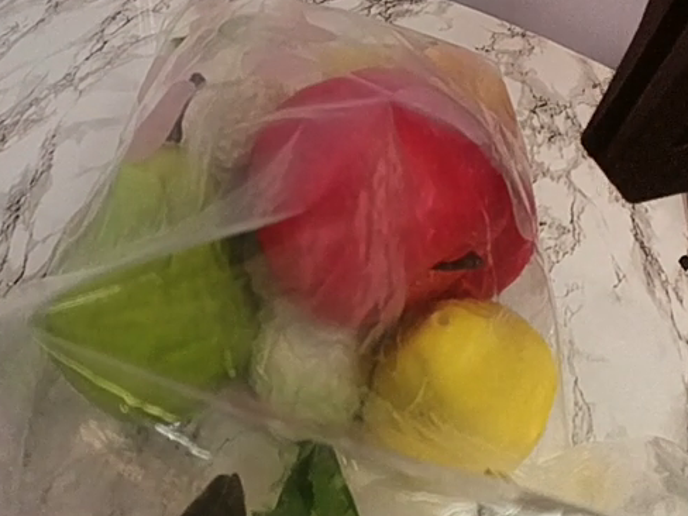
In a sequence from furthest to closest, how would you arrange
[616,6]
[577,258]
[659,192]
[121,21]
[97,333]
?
1. [616,6]
2. [121,21]
3. [577,258]
4. [97,333]
5. [659,192]

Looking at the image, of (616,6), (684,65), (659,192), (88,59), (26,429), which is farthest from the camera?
(616,6)

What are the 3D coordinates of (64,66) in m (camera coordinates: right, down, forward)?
(-0.220, -0.148, 0.308)

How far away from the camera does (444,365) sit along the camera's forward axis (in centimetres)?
13.0

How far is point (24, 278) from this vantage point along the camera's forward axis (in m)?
0.206

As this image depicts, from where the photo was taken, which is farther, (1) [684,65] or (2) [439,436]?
(2) [439,436]

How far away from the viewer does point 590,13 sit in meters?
0.420

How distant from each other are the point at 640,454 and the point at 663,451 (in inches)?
0.64

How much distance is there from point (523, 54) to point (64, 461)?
1.532 feet

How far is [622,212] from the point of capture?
29.3 centimetres

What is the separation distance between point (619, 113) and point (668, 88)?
0.022m

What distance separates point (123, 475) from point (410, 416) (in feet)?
0.389

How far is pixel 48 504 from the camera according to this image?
15.0 centimetres

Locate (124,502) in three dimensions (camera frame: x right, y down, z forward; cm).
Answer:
(-8.7, 9.6, 15.8)

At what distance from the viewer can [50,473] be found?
158 mm

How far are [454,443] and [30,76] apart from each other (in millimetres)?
379

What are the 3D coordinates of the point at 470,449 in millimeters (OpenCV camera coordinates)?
(39, 59, 136)

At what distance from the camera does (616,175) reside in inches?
3.70

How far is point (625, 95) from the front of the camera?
0.093 metres

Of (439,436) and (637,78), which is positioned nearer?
(637,78)

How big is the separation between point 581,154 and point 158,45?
13.32 inches

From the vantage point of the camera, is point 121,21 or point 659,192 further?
point 121,21

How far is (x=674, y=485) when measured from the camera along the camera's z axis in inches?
7.21
